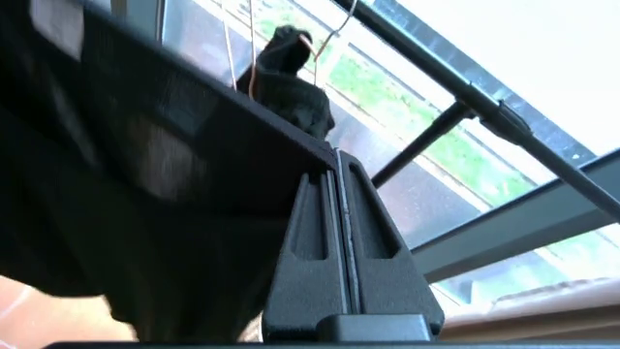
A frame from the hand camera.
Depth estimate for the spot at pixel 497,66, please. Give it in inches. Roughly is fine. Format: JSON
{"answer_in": 29}
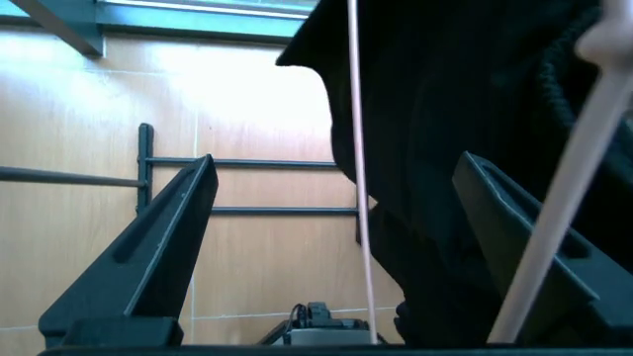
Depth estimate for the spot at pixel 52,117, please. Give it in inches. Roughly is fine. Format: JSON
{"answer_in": 41}
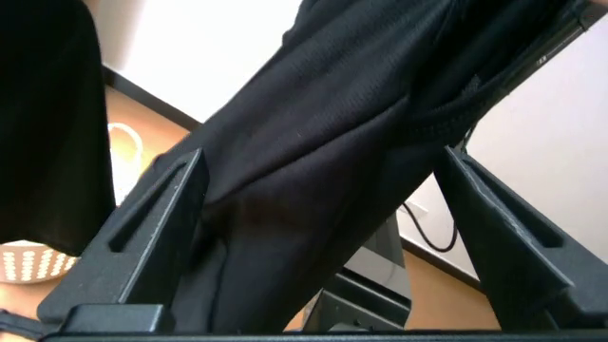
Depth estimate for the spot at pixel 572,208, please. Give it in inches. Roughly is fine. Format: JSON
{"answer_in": 64}
